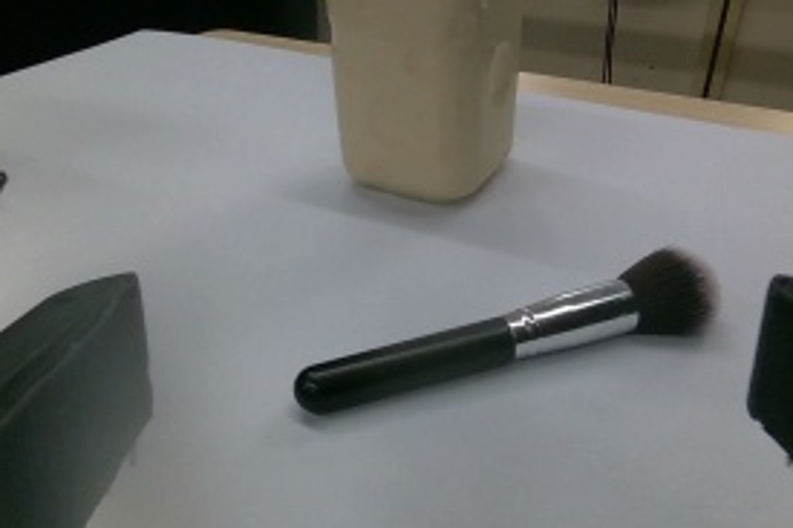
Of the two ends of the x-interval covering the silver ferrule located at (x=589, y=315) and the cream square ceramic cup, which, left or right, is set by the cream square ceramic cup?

left

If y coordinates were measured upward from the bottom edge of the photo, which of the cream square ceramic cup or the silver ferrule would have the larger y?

the cream square ceramic cup

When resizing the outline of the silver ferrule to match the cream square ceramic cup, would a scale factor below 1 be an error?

yes

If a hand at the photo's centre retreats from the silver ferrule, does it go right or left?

left

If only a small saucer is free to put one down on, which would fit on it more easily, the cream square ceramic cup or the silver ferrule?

the silver ferrule

